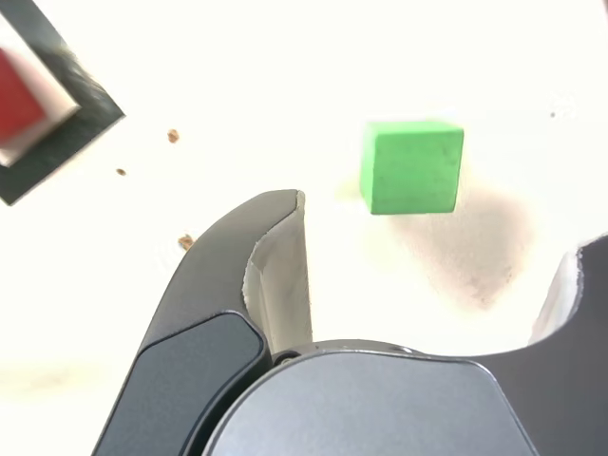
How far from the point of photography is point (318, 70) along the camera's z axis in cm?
18.9

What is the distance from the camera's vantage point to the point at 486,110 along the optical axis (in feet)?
0.639

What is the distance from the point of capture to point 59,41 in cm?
18.6

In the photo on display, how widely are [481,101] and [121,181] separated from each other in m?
0.204

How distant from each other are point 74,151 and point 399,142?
0.177m

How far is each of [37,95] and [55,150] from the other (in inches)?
1.16

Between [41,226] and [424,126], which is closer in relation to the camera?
[424,126]

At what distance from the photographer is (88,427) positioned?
297 mm

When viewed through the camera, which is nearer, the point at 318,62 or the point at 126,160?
the point at 318,62

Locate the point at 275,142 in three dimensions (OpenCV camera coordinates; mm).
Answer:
(-14, -47, 204)

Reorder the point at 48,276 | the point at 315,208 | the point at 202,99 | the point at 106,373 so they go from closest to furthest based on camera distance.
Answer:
the point at 202,99, the point at 315,208, the point at 48,276, the point at 106,373

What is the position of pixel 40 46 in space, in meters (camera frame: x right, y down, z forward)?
(-0.132, -0.093, 0.187)

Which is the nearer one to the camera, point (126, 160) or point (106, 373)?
point (126, 160)

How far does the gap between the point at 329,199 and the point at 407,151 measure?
0.204 ft

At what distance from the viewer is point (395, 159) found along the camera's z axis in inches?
6.56

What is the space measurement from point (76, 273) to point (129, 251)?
0.042 meters

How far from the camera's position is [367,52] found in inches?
7.28

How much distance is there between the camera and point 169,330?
0.071 metres

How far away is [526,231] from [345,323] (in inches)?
4.99

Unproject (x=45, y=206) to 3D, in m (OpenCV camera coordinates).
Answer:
(-0.154, -0.013, 0.221)

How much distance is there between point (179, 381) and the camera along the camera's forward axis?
62mm

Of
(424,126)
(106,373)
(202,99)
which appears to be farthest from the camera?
(106,373)

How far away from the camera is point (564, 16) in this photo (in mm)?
177
